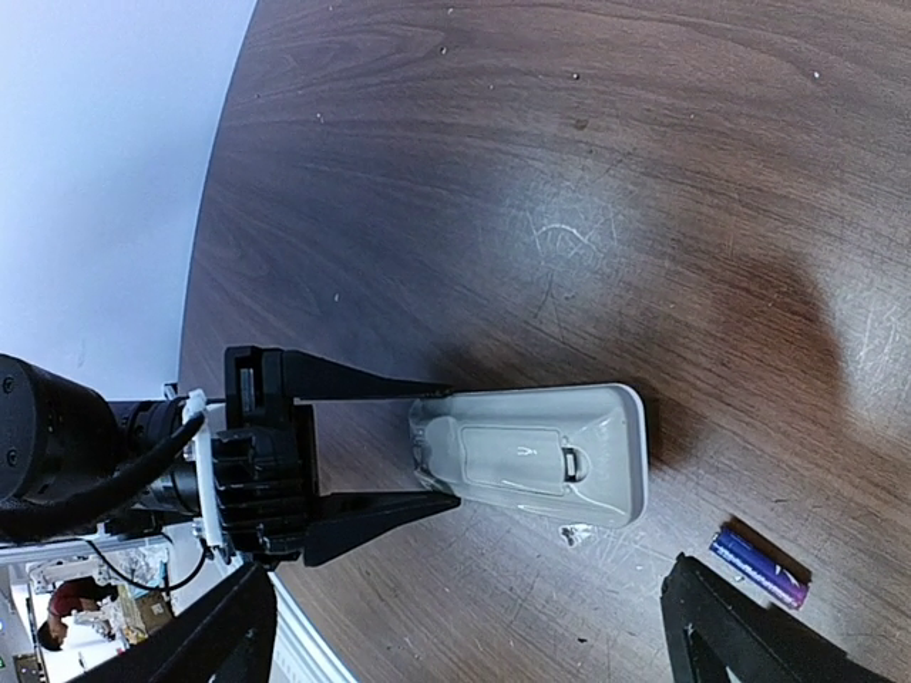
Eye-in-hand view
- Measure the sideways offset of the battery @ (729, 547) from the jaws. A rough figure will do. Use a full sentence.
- The lateral shift required before the jaws line up with the battery @ (729, 547) is 10 centimetres right.
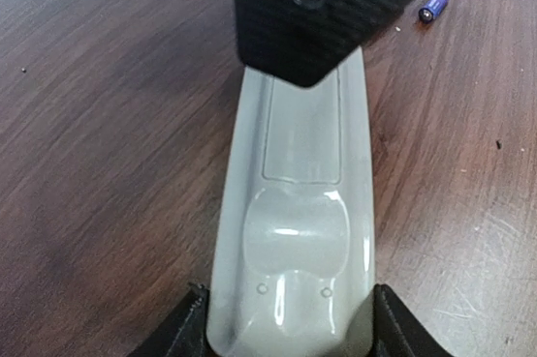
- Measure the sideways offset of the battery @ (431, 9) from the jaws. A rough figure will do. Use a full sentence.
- The lateral shift required before the jaws line up with the battery @ (431, 9) is 8 centimetres right.
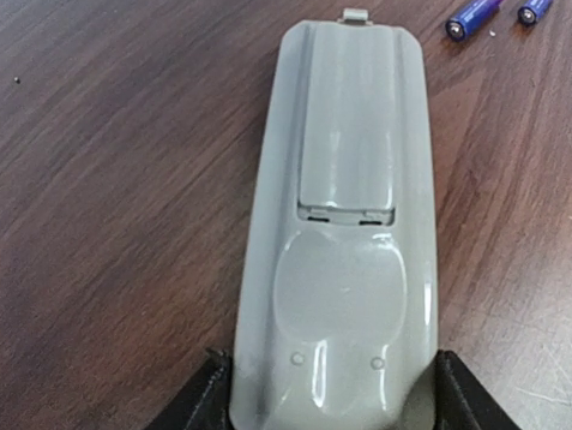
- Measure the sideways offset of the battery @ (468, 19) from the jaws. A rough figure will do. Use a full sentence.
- The lateral shift required before the jaws line up with the battery @ (468, 19) is 6 centimetres right.
